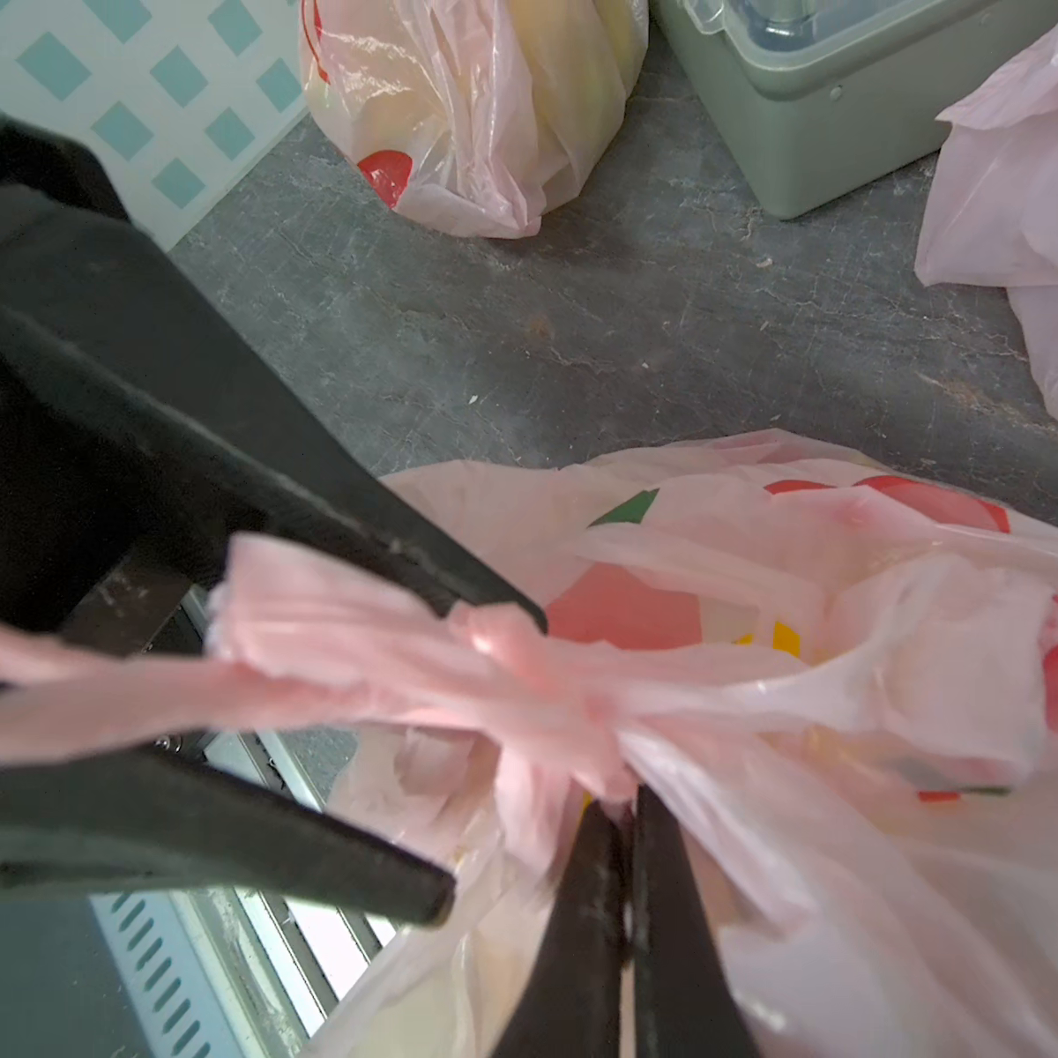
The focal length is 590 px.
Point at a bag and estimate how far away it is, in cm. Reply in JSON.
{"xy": [470, 100], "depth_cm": 29.4}
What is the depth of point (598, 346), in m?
0.361
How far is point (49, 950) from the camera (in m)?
0.320
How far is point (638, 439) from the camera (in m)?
0.337
